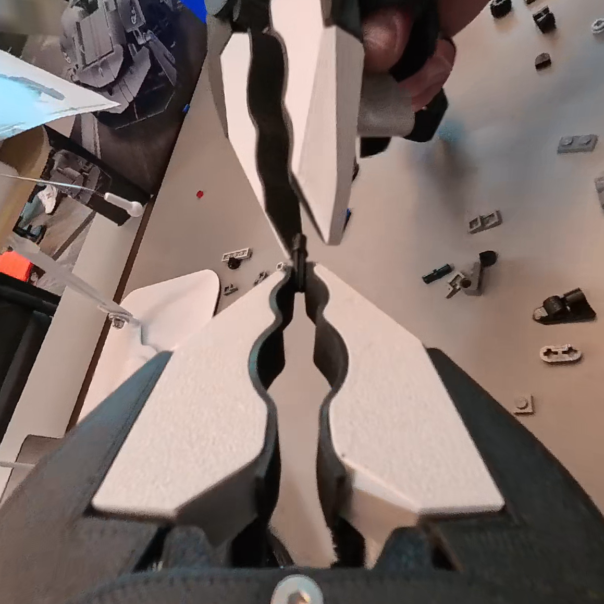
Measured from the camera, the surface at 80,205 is 328.7 centimetres away.
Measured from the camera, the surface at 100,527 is 6.0 centimetres away.
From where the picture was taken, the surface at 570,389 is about 17.8 centimetres away.
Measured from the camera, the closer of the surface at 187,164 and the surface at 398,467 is the surface at 398,467.
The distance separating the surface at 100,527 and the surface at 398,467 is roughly 4.6 centimetres.
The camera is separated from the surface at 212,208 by 43.3 centimetres.
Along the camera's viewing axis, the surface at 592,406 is 17.1 centimetres out.
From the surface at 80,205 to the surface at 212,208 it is 335.4 centimetres.
